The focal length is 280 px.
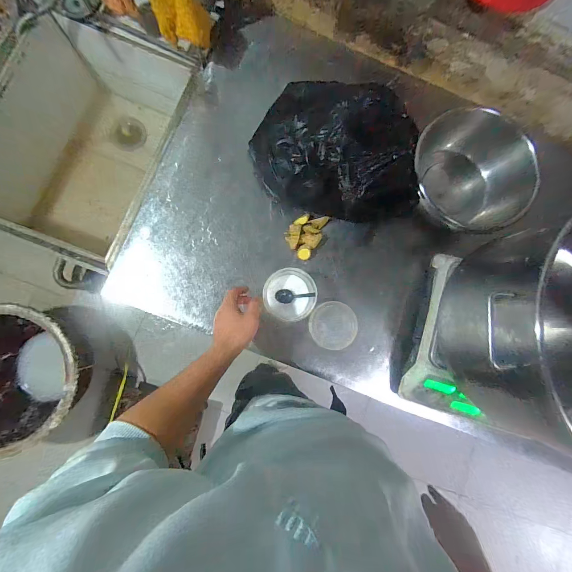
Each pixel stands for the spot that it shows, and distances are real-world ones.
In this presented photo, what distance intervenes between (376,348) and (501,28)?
727 millimetres

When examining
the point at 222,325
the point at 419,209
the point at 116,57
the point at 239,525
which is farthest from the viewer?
the point at 116,57

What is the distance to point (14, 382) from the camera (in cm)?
123.4

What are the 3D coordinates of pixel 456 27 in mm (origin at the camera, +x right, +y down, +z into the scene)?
(367, -558, 614)

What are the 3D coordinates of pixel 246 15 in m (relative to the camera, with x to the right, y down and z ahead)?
(-0.098, -0.674, 0.708)

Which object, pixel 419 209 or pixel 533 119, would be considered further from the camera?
pixel 533 119

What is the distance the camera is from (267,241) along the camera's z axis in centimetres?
67.1

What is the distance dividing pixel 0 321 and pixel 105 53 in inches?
43.82

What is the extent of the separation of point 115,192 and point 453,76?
1.002 m

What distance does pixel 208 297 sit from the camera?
64.8 cm

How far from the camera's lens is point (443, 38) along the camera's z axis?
25.31 inches

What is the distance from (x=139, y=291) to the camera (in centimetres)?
62.9

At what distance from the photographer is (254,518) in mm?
187

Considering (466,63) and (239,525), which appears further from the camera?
(466,63)

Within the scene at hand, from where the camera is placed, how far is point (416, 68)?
2.378 feet

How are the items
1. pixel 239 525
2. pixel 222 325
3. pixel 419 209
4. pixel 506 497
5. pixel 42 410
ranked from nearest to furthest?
pixel 239 525 → pixel 222 325 → pixel 419 209 → pixel 42 410 → pixel 506 497

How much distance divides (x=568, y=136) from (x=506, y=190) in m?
0.296

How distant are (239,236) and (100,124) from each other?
2.197 feet

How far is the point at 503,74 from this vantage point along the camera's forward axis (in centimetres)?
66.2

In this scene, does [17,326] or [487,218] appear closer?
[487,218]

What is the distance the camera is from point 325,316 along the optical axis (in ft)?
2.161

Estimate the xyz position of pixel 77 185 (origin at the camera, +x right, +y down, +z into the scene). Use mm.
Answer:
(-635, -305, 868)

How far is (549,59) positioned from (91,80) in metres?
1.170
